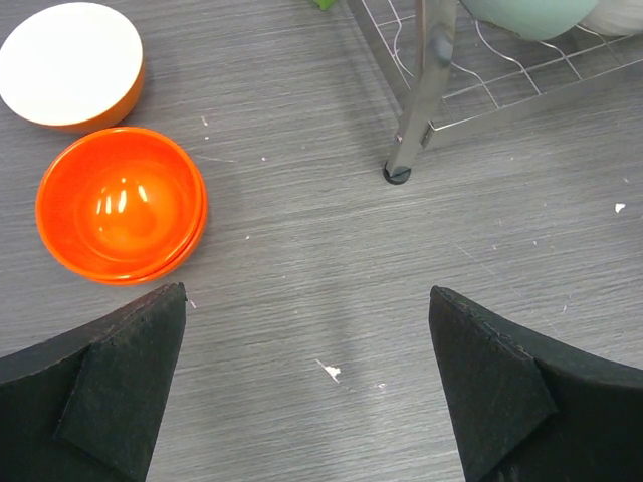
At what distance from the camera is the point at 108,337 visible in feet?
0.306

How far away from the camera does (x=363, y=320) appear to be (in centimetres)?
34.1

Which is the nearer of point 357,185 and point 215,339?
point 215,339

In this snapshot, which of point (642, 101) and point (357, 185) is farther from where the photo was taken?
point (642, 101)

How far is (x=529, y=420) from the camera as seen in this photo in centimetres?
8.1

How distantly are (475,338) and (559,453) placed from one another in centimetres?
3.7

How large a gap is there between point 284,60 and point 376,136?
11.6cm

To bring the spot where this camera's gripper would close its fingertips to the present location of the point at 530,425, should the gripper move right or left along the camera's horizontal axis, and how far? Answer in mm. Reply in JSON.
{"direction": "right", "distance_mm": 44}

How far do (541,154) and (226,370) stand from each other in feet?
1.059

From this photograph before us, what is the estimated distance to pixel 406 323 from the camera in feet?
1.116

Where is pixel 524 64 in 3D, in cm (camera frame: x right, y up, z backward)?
(19.0, 16.5, -40.8)

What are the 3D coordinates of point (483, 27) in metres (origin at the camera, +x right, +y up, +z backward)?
(0.156, 0.205, -0.419)

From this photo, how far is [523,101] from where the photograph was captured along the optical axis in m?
0.362

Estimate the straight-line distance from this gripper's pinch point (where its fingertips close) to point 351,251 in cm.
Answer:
21.0

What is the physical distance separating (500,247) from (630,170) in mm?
141

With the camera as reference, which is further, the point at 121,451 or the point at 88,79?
the point at 88,79

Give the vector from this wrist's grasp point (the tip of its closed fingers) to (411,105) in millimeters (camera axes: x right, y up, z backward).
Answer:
(62, 103, -124)

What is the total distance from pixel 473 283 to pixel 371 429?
0.139 metres

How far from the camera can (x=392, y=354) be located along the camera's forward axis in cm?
33.3

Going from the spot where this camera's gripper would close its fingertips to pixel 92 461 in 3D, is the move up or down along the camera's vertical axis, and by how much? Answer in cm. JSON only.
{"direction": "down", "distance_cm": 2.6}

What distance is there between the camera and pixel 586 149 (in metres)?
0.386

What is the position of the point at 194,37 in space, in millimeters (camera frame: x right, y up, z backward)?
(-123, 197, -417)

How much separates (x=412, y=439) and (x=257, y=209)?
21.6 centimetres

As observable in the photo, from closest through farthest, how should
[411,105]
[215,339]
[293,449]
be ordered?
[411,105], [293,449], [215,339]

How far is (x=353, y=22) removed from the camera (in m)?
0.423

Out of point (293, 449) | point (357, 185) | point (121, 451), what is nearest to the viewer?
point (121, 451)

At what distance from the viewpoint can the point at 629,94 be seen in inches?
15.84
